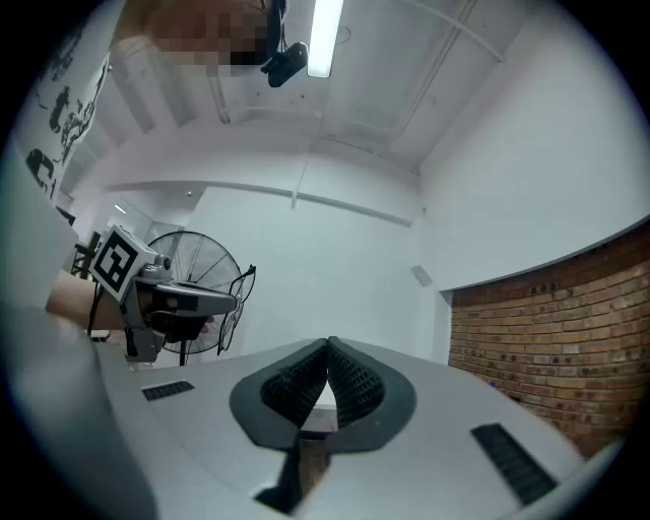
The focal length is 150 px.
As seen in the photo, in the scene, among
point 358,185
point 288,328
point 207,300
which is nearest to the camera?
point 207,300

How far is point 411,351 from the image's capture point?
1.270m

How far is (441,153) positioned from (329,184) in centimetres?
149.1

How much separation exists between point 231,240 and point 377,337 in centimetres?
170.5

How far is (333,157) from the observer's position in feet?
6.046

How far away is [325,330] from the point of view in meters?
1.258

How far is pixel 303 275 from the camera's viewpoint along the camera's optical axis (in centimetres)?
138.2

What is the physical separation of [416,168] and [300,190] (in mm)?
1847

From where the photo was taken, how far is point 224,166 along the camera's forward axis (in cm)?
160.5

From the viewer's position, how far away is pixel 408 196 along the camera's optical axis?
179.3 centimetres

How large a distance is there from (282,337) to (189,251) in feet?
3.317

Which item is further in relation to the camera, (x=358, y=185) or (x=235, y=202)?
(x=358, y=185)

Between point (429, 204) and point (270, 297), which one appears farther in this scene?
point (429, 204)

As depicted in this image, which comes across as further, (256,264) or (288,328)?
(256,264)

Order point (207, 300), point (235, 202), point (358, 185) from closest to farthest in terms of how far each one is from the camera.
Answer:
point (207, 300) < point (235, 202) < point (358, 185)

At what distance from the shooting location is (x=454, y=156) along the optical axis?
121.2 centimetres

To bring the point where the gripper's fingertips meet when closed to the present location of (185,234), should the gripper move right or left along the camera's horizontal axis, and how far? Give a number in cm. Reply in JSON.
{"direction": "left", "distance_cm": 103.3}

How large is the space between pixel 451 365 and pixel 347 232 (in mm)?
1694

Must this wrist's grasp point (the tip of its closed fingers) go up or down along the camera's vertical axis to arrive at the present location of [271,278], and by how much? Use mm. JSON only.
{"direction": "down", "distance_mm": 131}

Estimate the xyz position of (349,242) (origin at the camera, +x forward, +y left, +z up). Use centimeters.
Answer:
(154.2, -23.9, 16.7)

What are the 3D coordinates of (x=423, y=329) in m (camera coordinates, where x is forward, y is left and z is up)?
(1.310, -0.971, -0.715)

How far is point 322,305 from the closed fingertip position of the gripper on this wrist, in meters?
1.269

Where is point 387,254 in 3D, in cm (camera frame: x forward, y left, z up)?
(155.4, -64.6, 4.4)

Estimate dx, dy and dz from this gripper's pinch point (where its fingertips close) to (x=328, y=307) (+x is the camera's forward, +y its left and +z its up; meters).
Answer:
(1.218, -0.026, -0.380)

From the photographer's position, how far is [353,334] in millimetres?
1273

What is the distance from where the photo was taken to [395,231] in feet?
5.446

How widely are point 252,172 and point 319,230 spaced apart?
1.123m
